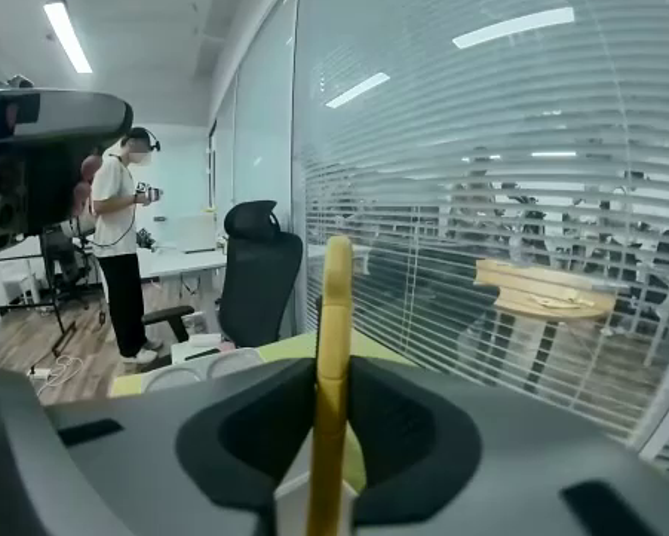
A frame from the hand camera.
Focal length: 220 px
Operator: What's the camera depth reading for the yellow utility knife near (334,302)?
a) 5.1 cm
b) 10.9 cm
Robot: b
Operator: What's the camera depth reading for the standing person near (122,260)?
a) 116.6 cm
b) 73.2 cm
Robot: a
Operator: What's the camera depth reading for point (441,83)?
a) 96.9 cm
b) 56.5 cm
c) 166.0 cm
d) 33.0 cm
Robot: d
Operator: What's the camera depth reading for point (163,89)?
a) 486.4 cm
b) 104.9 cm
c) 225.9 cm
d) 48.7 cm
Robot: c
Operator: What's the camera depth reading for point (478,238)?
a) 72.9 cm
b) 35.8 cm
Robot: b
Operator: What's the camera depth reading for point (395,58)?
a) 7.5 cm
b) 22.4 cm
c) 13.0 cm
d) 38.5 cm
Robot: d
